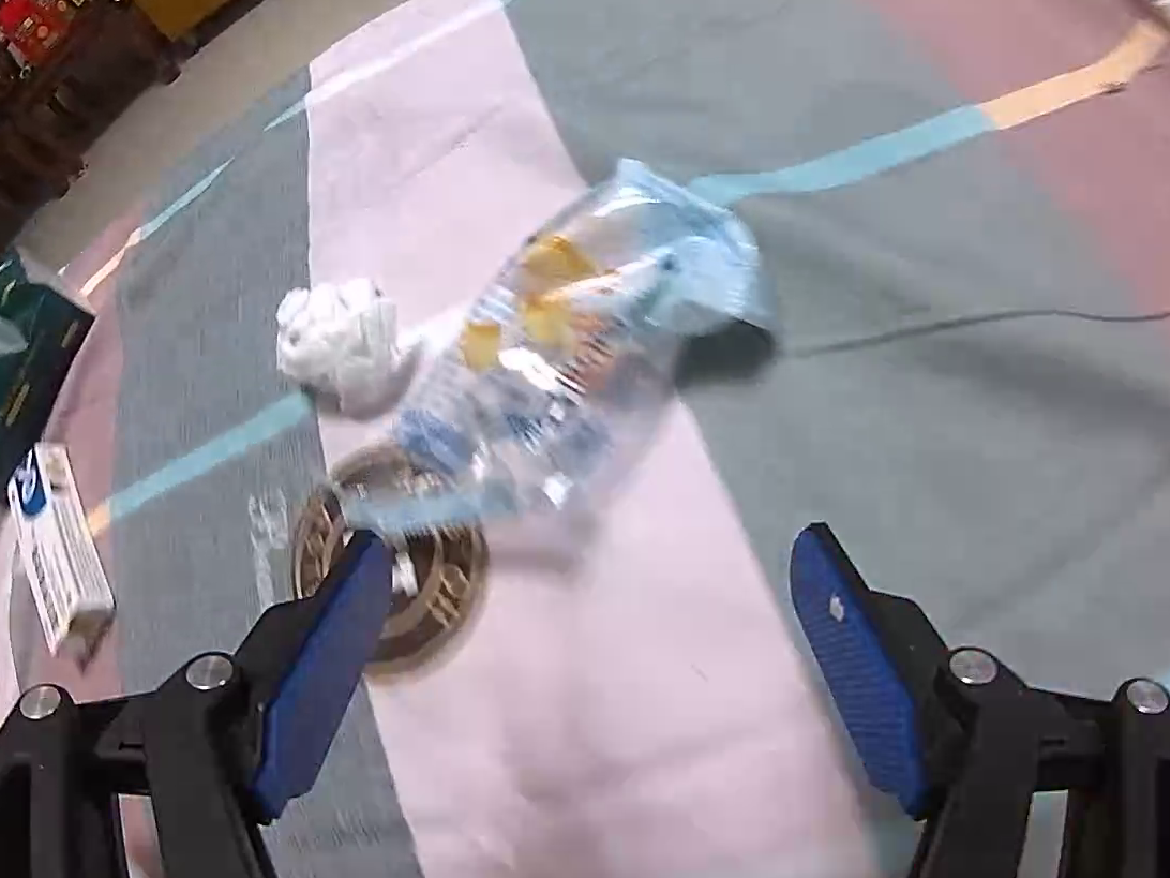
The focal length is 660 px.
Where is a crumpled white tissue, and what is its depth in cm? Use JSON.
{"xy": [344, 345], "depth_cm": 22.4}
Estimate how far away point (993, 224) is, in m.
0.189
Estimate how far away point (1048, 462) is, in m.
0.155
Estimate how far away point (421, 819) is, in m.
0.167
